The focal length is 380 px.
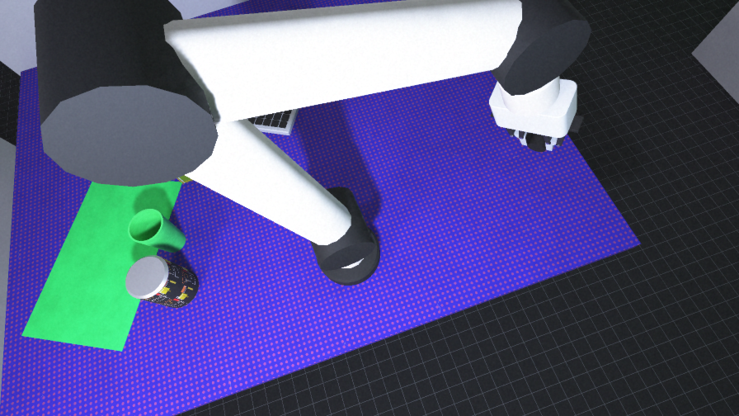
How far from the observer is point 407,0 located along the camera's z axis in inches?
12.56

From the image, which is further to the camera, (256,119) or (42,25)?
(256,119)

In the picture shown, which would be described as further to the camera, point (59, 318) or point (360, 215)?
point (59, 318)

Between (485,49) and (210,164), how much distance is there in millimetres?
253

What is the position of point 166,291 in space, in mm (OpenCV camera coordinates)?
(-341, 140, 635)

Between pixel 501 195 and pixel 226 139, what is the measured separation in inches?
23.18

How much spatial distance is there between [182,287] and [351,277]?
0.300 m

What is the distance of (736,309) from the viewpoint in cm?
130.7

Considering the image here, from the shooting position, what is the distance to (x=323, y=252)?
540 mm

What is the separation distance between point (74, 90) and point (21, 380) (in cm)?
78.9

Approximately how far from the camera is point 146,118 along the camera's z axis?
0.214 m

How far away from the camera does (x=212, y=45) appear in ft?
0.774

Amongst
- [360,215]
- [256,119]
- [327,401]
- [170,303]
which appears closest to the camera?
[360,215]

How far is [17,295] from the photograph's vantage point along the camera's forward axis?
753mm

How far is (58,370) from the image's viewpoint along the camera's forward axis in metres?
0.689

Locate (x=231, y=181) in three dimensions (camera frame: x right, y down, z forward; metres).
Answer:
(-0.117, -0.023, 0.319)

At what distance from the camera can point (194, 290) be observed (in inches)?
27.87
